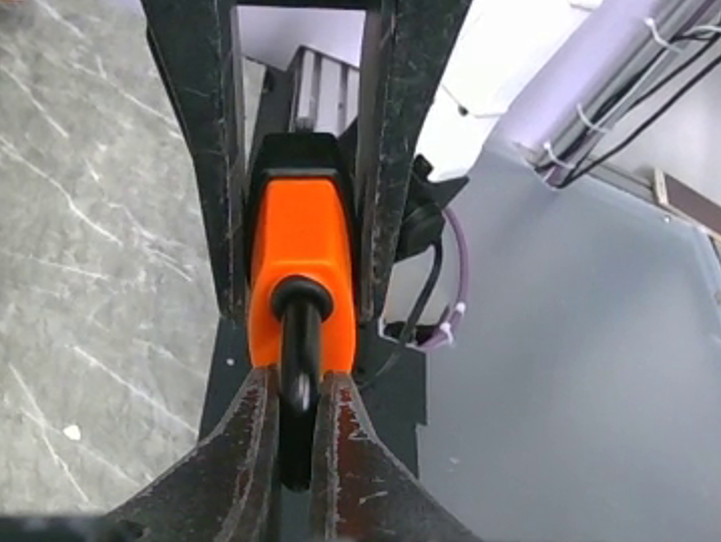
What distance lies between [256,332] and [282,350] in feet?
0.036

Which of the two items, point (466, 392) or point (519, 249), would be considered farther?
point (519, 249)

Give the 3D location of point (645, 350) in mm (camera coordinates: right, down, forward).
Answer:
(272, 76, 753)

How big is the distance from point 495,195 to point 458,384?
0.257 metres

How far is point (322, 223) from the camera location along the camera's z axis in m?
0.146

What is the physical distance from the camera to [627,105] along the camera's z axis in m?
0.802

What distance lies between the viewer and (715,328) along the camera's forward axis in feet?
2.753

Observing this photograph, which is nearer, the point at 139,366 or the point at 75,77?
the point at 139,366

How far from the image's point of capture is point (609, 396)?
68.3 cm

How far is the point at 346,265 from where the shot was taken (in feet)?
0.478

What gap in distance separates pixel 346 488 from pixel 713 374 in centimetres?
78.2

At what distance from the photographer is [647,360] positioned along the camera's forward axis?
2.444ft

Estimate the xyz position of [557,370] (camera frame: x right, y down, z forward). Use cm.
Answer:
(16.7, 8.5, 67.2)

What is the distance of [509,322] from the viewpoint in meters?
0.681

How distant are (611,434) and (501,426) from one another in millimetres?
117

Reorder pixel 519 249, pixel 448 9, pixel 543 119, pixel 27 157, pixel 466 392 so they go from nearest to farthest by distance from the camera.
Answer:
pixel 448 9
pixel 27 157
pixel 466 392
pixel 519 249
pixel 543 119

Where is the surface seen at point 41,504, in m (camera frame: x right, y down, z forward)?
(-0.171, 0.125, 0.411)

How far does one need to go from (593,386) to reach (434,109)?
324mm

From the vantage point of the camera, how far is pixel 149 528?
7.4 cm

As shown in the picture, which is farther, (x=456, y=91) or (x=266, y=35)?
(x=266, y=35)

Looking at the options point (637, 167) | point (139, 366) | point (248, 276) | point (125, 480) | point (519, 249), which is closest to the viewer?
point (248, 276)

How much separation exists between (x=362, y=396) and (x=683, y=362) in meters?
0.383

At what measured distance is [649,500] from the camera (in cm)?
62.6
